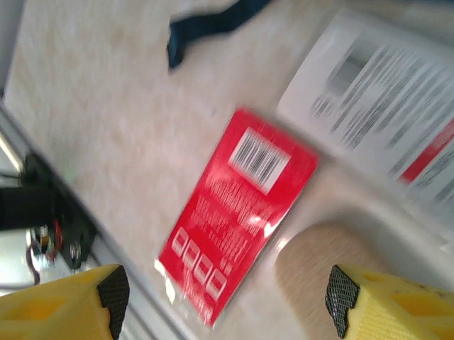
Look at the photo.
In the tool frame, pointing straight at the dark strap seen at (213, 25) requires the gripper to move up.
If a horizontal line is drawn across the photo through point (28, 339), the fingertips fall above it.
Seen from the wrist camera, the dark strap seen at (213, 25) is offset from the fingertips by 1.1 centimetres left.
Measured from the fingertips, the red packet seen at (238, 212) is 11.1 centimetres away.
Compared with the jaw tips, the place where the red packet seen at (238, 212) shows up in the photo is higher.
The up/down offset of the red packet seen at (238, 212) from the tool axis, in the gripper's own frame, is 4.3 centimetres down.
